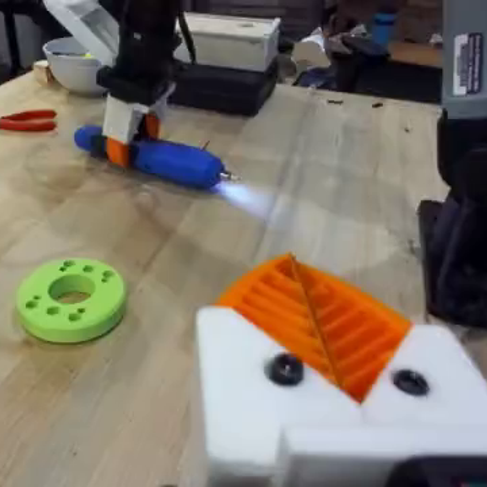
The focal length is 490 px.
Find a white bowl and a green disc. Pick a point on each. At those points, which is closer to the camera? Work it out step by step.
White bowl: at (73, 68), depth ≈ 79.6 cm
Green disc: at (71, 299), depth ≈ 41.6 cm
Depths: 41.6 < 79.6
Closer to the camera: green disc
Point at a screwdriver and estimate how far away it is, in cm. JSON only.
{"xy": [179, 163], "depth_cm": 57.2}
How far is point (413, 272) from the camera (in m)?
0.467
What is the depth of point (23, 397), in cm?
33.9
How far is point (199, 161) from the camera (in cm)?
56.5
